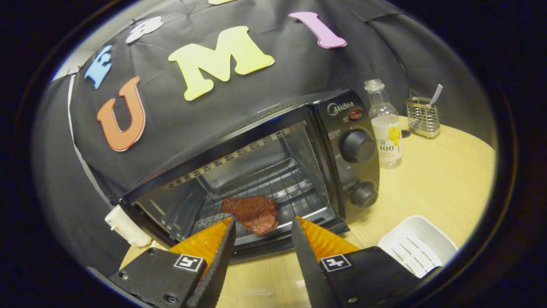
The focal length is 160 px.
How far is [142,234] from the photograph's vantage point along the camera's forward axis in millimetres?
286

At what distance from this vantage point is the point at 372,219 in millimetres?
184

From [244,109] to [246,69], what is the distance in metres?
0.17

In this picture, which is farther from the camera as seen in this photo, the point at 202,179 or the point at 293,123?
the point at 202,179

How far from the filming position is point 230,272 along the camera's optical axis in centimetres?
17.6

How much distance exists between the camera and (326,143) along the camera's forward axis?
5.64 inches

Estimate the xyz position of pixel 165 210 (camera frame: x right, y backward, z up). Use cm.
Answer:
(-18.7, -20.4, -11.2)

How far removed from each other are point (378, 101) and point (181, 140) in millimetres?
566

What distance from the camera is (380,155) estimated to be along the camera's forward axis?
26.6cm

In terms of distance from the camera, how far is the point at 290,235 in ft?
0.63

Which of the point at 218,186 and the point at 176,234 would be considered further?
the point at 218,186

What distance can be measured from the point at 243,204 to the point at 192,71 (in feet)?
1.68

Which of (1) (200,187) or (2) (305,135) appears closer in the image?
(2) (305,135)

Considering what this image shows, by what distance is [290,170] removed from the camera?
36.7 cm

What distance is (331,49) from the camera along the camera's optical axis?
448mm

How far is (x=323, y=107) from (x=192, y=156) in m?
0.14

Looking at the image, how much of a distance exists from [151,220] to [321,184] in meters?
0.27

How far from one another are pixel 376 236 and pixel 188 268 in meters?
0.23

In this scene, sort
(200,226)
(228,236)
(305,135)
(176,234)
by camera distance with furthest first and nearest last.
(200,226) > (176,234) > (305,135) > (228,236)

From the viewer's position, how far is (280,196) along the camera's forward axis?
29.4 cm

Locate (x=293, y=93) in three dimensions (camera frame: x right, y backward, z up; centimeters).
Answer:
(6.9, -48.6, 23.3)

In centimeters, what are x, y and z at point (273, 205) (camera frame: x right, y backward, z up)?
(0.1, -24.6, -9.8)

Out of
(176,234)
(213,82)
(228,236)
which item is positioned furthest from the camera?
(213,82)
